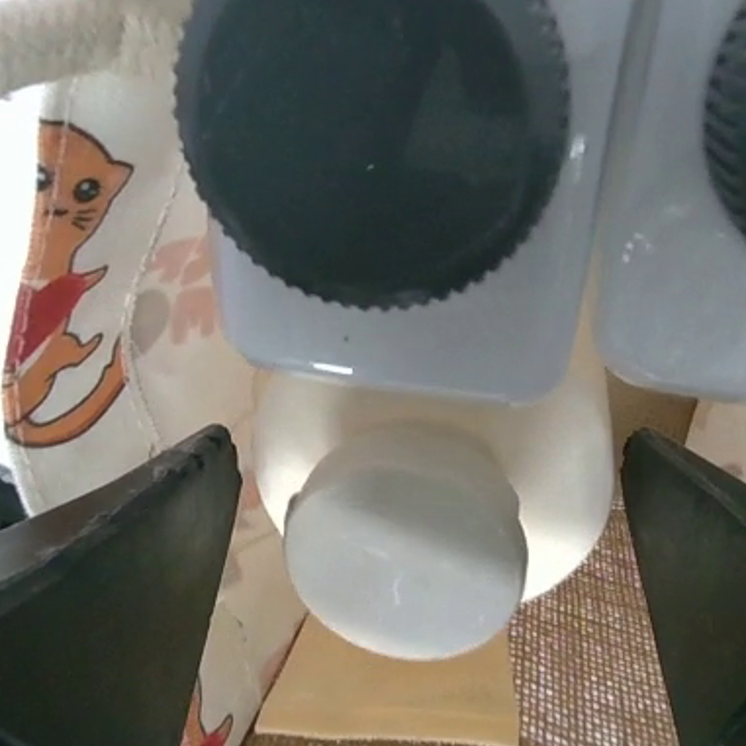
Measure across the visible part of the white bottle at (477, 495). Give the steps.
Real size ≈ 5.9 cm
Edges: (284, 530), (611, 471)
Size in the image = √((611 − 284)² + (530 − 471)²) = 332 px
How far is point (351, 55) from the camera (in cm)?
6.2
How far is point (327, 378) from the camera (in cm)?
9.8
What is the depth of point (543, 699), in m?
0.185
